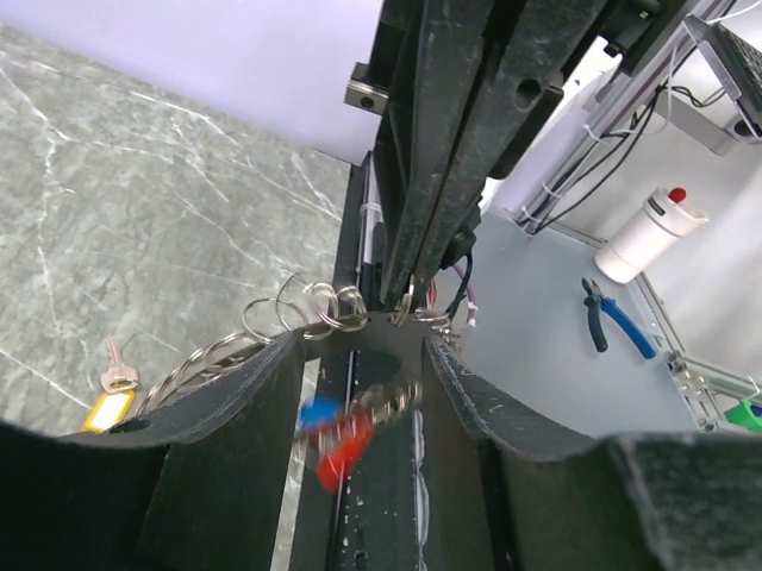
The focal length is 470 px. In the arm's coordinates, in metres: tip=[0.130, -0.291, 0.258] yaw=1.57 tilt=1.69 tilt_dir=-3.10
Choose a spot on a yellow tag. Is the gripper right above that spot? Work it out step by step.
Yellow tag: pixel (110, 411)
Going straight down, the gripper lands at: (230, 566)
Error right in the image ≈ -0.110 m
Error up in the image ≈ 0.087 m
Image right, in the arm's axes = (cos(yaw), sin(yaw)) = (cos(1.57), sin(1.57)) = (0.001, 1.000)
Image up, in the arm's axes = (-sin(yaw), cos(yaw)) = (-1.000, 0.001)
Move = error right · image right + error up · image up = -0.110 · (0.001, 1.000) + 0.087 · (-1.000, 0.001) = (-0.087, -0.110) m
Goal = tip + move = (0.130, -0.291) + (-0.087, -0.110) = (0.043, -0.401) m
Distance to move = √((-0.087)² + (-0.110)²) = 0.140 m
Lined up (within 0.02 m)? 0.140 ≥ 0.02, so no
